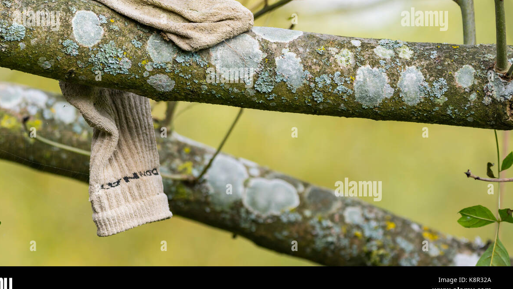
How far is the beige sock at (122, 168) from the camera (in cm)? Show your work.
Edge pixels: (71, 82), (109, 236)
Real span ≈ 16.1 cm
Apparent span = √((109 − 71)² + (236 − 82)²) = 159 px
Focal length ≈ 1590 px
Distance from the camera = focal length × real span ÷ apparent span = 1590 × 16.1 ÷ 159 = 161.0 cm
